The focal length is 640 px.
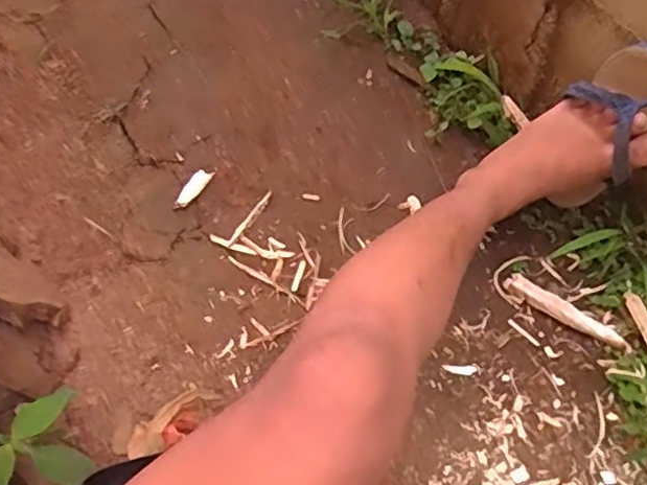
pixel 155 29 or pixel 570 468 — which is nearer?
pixel 570 468

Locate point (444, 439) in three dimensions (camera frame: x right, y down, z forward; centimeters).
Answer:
(12.1, 19.7, 63.9)

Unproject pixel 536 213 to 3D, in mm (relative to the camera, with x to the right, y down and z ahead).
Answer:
(251, -34, 749)

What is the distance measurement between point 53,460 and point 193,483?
0.171m

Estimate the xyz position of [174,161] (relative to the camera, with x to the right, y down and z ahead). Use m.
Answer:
(-0.180, -0.098, 0.777)

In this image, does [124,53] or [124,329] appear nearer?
[124,329]

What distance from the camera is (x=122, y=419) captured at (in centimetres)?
61.8

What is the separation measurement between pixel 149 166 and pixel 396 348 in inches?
18.77

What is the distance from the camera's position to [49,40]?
883mm

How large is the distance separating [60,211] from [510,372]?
52.3cm

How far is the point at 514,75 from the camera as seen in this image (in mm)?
773

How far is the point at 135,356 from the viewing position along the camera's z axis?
2.100 ft

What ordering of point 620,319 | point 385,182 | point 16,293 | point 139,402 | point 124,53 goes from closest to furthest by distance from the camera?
point 16,293, point 139,402, point 620,319, point 385,182, point 124,53

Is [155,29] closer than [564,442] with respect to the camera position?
No

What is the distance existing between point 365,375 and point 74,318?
38.5 cm

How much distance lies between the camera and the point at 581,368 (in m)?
0.684

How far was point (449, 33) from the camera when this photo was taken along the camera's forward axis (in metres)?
0.868

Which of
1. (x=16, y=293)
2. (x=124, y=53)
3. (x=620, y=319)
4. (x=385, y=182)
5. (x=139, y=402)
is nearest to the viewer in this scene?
(x=16, y=293)

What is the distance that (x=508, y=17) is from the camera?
725 mm

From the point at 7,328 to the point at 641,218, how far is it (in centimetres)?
62.5

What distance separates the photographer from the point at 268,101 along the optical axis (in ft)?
2.745

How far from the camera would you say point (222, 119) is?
0.804 meters

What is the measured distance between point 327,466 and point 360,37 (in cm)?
67.0
